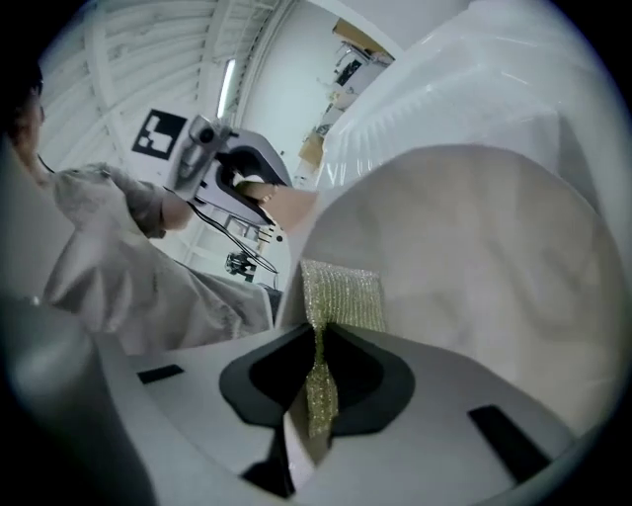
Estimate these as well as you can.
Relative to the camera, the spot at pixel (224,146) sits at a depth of 14.1 centimeters.
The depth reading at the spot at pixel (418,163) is 12.7 centimeters.
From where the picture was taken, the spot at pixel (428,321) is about 12.7 centimeters away.
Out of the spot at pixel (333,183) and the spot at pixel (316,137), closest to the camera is the spot at pixel (333,183).
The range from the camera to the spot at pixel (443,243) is 14.5 centimeters.
